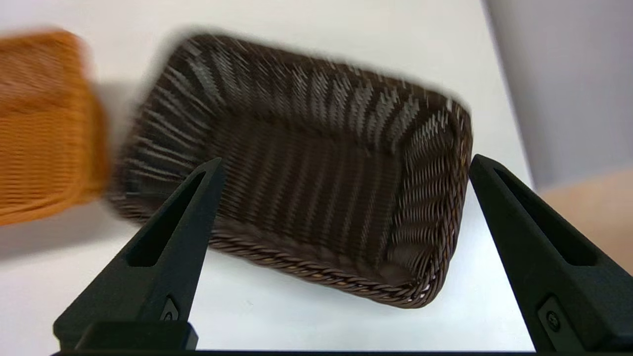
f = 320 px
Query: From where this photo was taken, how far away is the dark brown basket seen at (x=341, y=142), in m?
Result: 0.358 m, roughly.
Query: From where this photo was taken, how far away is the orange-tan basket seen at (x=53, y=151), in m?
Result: 0.361 m, roughly.
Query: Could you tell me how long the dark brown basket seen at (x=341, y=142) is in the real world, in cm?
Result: It comes to about 28.7 cm.
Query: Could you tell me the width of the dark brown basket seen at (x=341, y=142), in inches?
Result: Somewhere near 7.4 in.
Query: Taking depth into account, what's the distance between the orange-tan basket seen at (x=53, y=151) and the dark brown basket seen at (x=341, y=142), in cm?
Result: About 32.8 cm.
